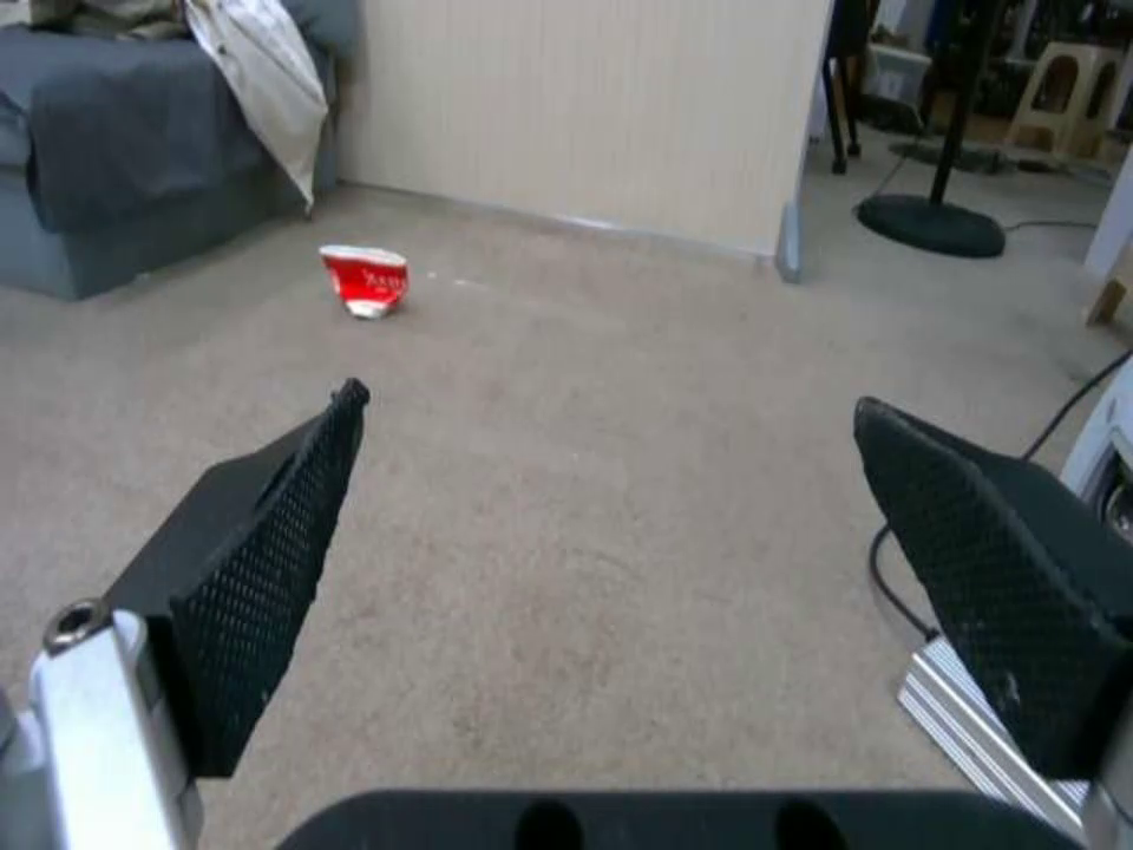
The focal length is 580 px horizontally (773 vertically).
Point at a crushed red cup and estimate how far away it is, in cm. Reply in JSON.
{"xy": [372, 275], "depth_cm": 97.3}
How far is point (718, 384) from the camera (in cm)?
90.5
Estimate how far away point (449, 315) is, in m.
1.010
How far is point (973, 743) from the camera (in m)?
0.460
